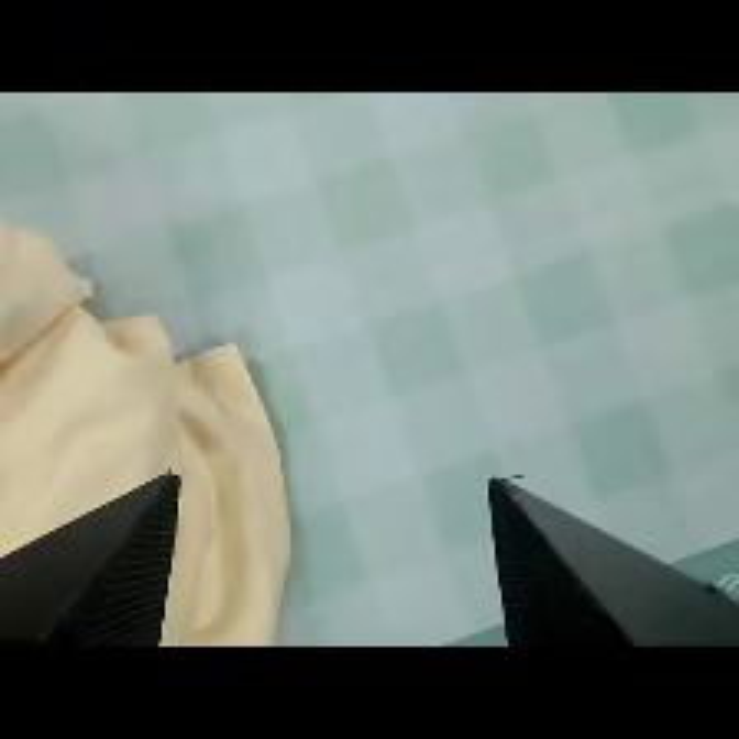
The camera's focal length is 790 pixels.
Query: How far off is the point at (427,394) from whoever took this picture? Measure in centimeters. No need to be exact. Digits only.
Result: 38
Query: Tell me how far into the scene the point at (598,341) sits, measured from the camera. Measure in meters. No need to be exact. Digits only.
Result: 0.39
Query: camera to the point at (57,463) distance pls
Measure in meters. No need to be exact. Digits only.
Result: 0.30
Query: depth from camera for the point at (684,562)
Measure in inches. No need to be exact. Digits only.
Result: 15
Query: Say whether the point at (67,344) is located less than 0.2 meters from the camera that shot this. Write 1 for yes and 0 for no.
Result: 0
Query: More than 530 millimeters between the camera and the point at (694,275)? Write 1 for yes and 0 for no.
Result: 0
